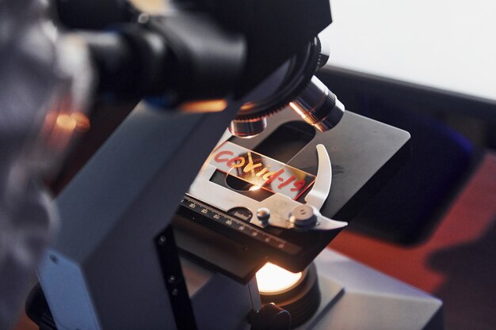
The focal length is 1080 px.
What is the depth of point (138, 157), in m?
0.616
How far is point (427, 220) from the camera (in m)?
0.941
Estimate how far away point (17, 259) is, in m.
0.430
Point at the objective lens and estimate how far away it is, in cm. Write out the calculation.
Position in the image: (318, 106)
Edges: (303, 91), (337, 123)
Span in the image = sqrt((337 - 303)^2 + (123 - 91)^2) = 47 px
Real span: about 3.0 cm
Depth = focal length * real span / span in the image = 1080 * 3.0 / 47 = 68.9 cm
